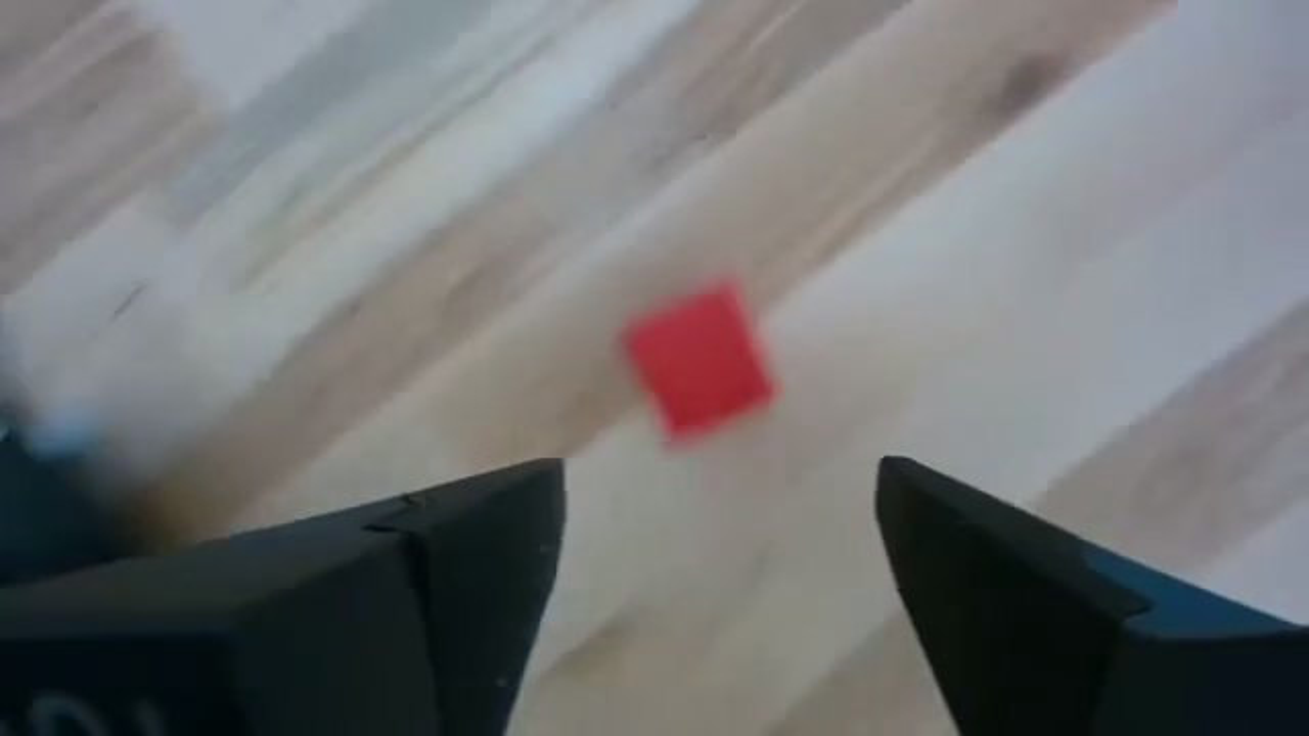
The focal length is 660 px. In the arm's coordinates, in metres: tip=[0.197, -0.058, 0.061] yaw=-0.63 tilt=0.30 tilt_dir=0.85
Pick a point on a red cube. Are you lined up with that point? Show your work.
Red cube: at (698, 358)
Going straight down, the gripper lands at: (699, 445)
Gap right in the picture ≈ 0.000 m
Gap up in the picture ≈ 0.021 m
Picture right, in the arm's axes = (cos(yaw), sin(yaw)) = (cos(-0.63), sin(-0.63)) = (0.808, -0.589)
Picture up, in the arm's axes = (-sin(yaw), cos(yaw)) = (0.589, 0.808)
Move = gap right × picture right + gap up × picture up = 0.000 × (0.808, -0.589) + 0.021 × (0.589, 0.808) = (0.012, 0.017) m
Goal = tip + move = (0.197, -0.058) + (0.012, 0.017) = (0.209, -0.041) m
Length of the move = √(0.012² + 0.017²) = 0.021 m
Lined up (within 0.02 m)? 0.021 ≥ 0.02, so no
